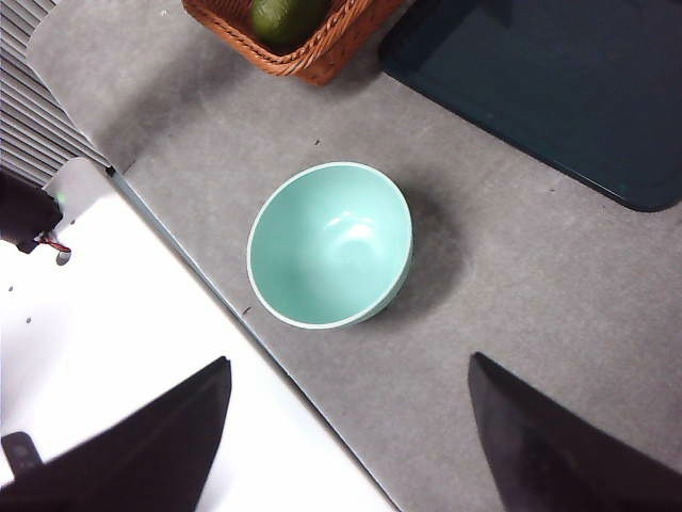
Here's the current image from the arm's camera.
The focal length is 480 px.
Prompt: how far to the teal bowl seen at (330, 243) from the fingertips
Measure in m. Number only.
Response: 0.261

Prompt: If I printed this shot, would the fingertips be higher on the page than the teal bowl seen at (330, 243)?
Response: no

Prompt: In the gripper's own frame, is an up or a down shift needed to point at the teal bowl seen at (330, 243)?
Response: down

